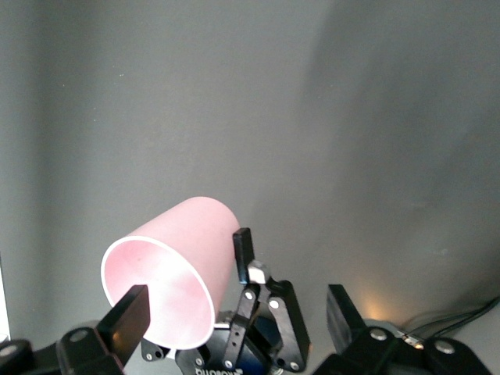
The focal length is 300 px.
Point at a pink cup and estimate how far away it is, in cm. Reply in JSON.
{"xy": [180, 254], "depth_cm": 20.3}
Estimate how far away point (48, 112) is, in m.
0.543
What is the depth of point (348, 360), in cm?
8.8
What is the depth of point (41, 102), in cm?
53.4
